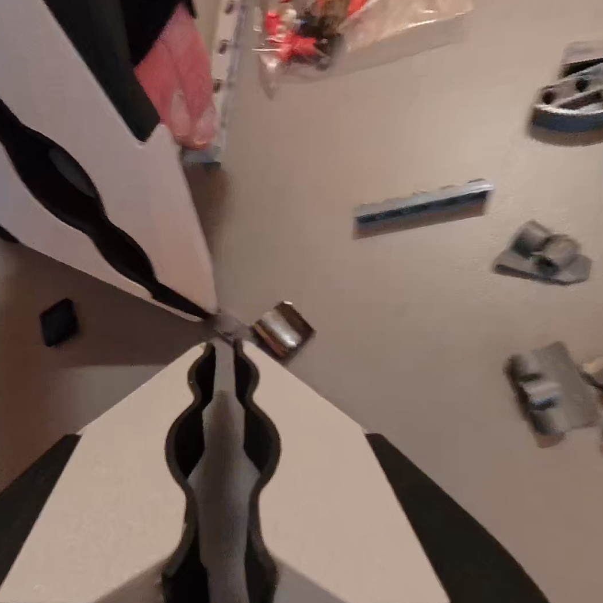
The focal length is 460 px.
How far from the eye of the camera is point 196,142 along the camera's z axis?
164mm

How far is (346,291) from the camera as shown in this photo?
16.8 centimetres

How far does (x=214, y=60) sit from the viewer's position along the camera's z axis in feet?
0.657

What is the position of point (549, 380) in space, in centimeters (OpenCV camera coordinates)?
(6.7, 2.4, 14.1)

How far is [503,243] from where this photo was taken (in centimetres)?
16.1

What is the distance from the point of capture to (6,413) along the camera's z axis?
0.187 m

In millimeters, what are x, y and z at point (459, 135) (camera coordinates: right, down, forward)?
(48, -50, 174)

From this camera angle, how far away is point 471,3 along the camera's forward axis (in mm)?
186

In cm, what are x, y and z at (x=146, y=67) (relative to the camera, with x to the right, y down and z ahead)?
(-4.5, -6.3, 13.7)

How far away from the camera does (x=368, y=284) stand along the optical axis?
6.57 inches

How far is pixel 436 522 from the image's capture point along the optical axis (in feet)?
0.246

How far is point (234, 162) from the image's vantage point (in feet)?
0.636
